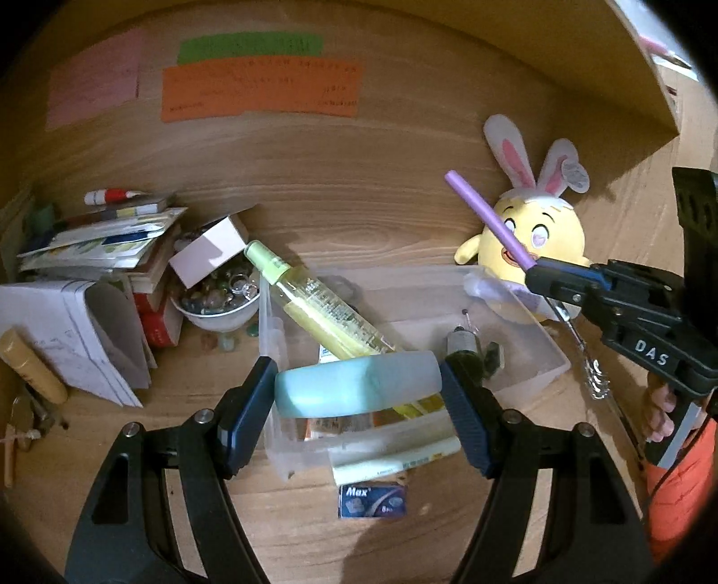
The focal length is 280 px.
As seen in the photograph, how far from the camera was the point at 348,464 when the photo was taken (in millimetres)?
174

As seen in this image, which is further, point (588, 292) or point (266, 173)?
point (266, 173)

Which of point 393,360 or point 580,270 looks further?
point 580,270

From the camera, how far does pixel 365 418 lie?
20.0 centimetres

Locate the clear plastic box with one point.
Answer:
(552, 354)

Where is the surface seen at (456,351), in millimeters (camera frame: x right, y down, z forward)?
(87, 54, 232)

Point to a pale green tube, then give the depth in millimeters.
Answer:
(395, 457), 180 millimeters

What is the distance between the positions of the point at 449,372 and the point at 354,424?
0.398ft

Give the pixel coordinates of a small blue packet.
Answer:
(372, 500)

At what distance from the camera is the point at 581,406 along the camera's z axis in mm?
234

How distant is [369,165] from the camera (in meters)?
0.289

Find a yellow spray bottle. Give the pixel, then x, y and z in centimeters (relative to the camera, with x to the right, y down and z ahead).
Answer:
(323, 309), at (-2.6, 1.4, 20.5)

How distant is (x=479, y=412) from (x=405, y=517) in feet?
0.491

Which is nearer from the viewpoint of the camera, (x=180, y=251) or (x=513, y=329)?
(x=180, y=251)

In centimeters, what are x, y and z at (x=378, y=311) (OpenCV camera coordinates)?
(2.2, 2.4, 31.2)

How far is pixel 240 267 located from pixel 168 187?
0.125m

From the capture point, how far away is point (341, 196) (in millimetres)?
304

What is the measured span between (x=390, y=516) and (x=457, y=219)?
1.208 feet

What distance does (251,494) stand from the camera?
0.151 metres

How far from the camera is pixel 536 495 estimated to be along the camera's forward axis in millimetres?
156

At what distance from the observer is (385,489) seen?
0.165 m
